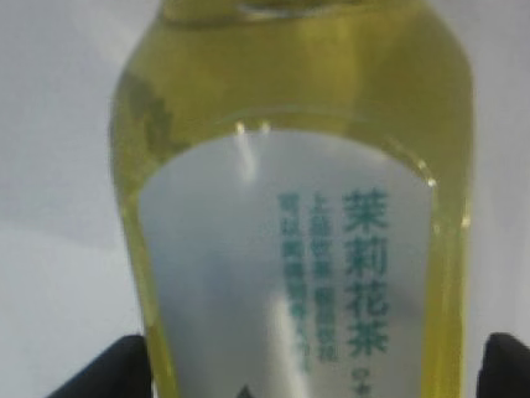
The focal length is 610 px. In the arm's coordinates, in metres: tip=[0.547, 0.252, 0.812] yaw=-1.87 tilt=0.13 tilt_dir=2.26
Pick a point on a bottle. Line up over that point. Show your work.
Bottle: at (304, 187)
Where the gripper would land: (313, 377)
Gap right in the image ≈ -0.001 m
Gap up in the image ≈ 0.049 m
Image right, in the arm's axes = (cos(yaw), sin(yaw)) = (cos(-1.87), sin(-1.87)) = (-0.295, -0.956)
Image up, in the arm's axes = (-sin(yaw), cos(yaw)) = (0.956, -0.295)
Move = gap right × image right + gap up × image up = -0.001 × (-0.295, -0.956) + 0.049 × (0.956, -0.295) = (0.047, -0.013) m
Target = tip + move = (0.547, 0.252) + (0.047, -0.013) = (0.594, 0.239) m
Distance to move = √(0.047² + (-0.013)²) = 0.049 m
Lined up before the move (within 0.02 m)? 0.049 ≥ 0.02, so no
